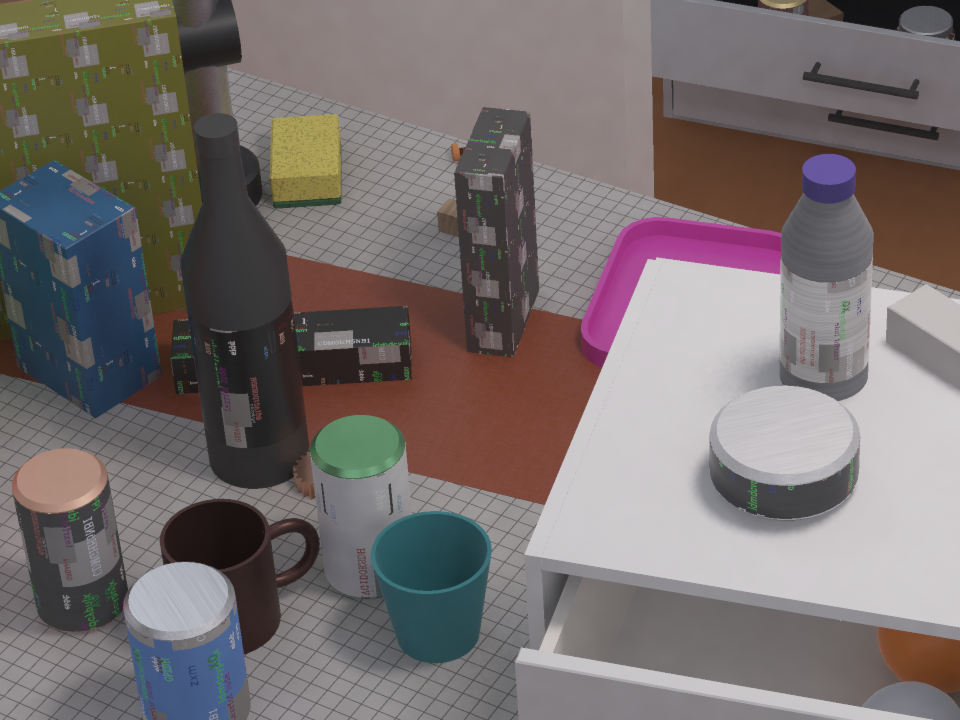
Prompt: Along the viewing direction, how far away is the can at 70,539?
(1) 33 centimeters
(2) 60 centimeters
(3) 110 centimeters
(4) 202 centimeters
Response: (4) 202 centimeters

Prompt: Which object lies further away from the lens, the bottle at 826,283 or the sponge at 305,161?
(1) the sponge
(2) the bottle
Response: (1) the sponge

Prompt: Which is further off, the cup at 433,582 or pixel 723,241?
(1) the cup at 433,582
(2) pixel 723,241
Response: (2) pixel 723,241

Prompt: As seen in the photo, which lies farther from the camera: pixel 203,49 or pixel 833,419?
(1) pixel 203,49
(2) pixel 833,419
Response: (1) pixel 203,49

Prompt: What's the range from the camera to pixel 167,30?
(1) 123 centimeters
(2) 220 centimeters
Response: (2) 220 centimeters

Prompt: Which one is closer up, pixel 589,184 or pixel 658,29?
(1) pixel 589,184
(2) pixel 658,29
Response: (1) pixel 589,184

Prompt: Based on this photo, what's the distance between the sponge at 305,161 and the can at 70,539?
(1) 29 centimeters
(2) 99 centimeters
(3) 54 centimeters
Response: (3) 54 centimeters

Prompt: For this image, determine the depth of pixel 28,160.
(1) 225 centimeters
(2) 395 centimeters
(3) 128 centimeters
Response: (1) 225 centimeters

